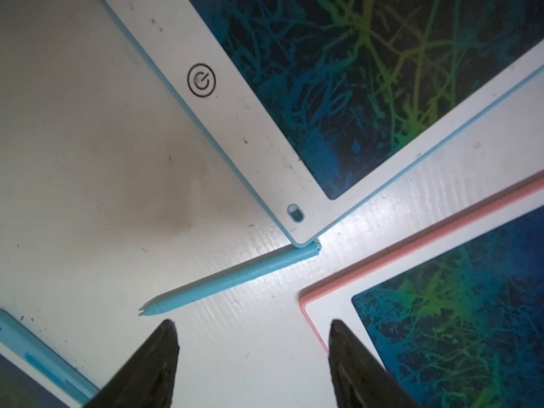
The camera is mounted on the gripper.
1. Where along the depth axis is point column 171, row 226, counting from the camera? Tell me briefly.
12.7 cm, roughly.
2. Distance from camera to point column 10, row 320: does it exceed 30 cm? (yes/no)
No
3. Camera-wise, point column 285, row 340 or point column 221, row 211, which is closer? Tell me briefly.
Point column 221, row 211, by the look of it.
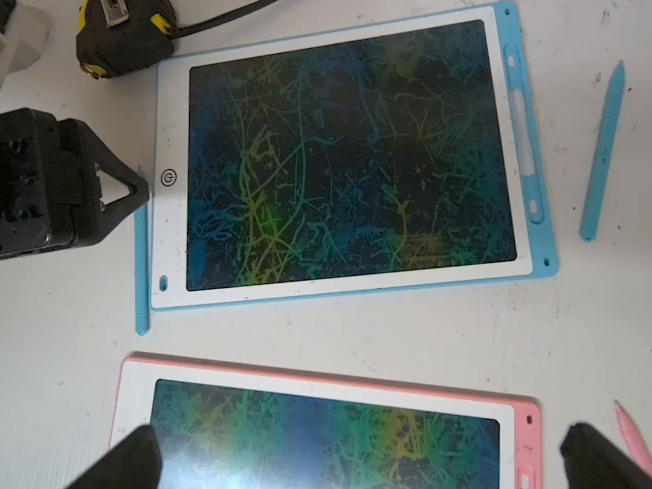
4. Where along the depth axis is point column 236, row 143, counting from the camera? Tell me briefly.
30.9 cm, roughly.
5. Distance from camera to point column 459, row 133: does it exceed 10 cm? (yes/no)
Yes
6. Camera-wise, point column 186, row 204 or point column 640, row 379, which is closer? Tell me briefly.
Point column 640, row 379, by the look of it.
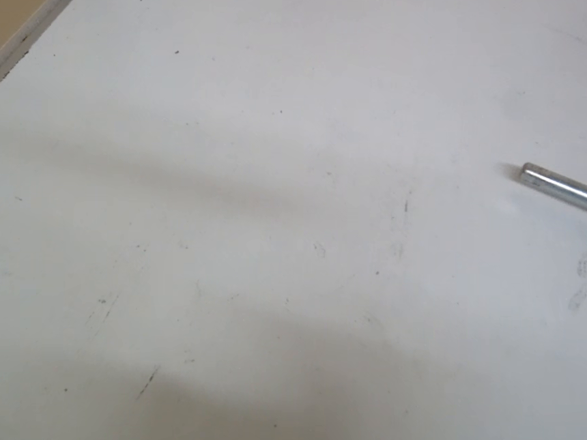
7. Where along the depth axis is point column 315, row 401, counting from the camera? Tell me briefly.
15.9 cm, roughly.
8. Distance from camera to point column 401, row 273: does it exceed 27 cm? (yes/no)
No
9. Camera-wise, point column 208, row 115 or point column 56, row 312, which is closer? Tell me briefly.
Point column 56, row 312, by the look of it.
